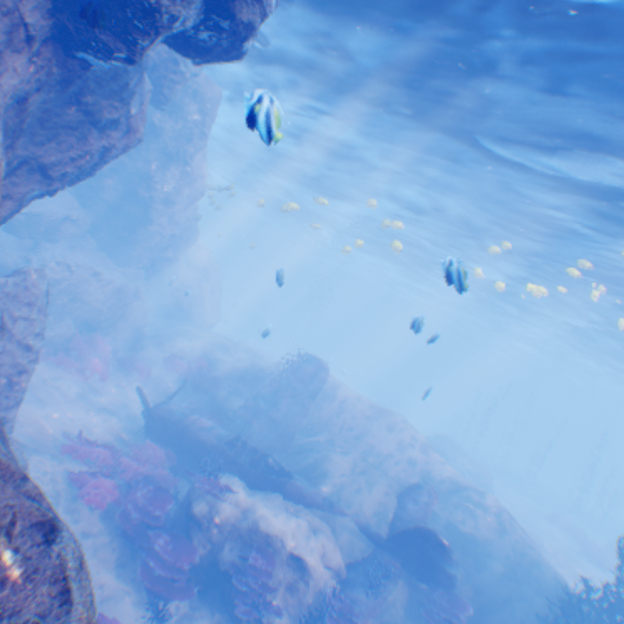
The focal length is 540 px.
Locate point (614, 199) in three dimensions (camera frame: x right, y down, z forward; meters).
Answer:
(9.31, -3.51, 16.16)

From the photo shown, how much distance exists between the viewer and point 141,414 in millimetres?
19261

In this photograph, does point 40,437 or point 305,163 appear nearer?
point 40,437

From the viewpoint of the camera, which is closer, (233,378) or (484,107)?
(484,107)

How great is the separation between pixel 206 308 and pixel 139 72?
25886mm

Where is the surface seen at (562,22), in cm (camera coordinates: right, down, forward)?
(488, -564, 977)

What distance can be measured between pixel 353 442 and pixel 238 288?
144 feet

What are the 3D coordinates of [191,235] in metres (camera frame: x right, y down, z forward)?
(-6.84, -4.50, 30.02)

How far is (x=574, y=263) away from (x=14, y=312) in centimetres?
2027

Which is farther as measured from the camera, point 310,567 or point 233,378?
point 233,378

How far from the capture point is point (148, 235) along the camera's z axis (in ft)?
81.0

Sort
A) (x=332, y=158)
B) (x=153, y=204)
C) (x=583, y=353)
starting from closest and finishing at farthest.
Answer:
(x=153, y=204) → (x=332, y=158) → (x=583, y=353)

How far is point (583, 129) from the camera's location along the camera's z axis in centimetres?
1314

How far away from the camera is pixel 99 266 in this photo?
22.2 metres

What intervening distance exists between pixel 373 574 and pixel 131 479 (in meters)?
6.79

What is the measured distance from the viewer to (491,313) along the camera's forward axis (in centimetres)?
5045

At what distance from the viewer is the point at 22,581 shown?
4694mm

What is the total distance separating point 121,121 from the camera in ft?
35.5

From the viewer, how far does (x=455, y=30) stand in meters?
11.5

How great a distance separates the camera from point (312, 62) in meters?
16.4

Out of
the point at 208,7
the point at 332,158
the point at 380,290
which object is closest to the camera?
the point at 208,7

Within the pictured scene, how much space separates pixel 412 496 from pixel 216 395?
30.4ft

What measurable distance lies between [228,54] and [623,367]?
45.7 m
